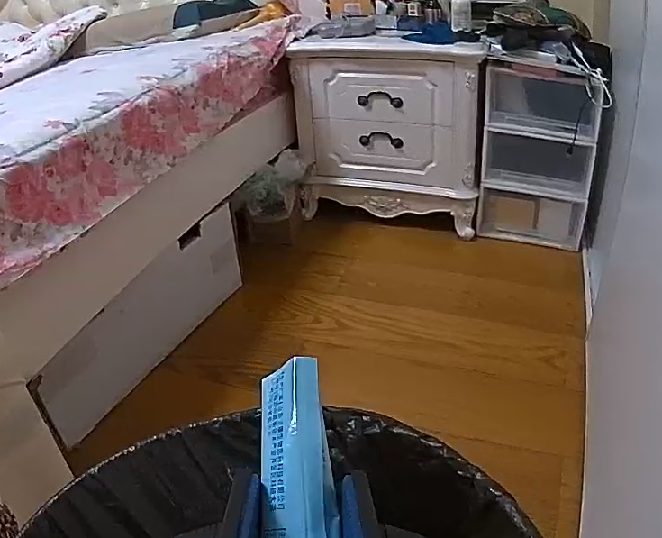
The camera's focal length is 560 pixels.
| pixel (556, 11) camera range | 1.374 metres. |
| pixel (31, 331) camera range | 0.778 metres. |
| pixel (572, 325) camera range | 1.241 metres. |
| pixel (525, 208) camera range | 1.532 metres. |
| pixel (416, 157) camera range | 1.525 metres. |
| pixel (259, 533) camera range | 0.097 metres. |
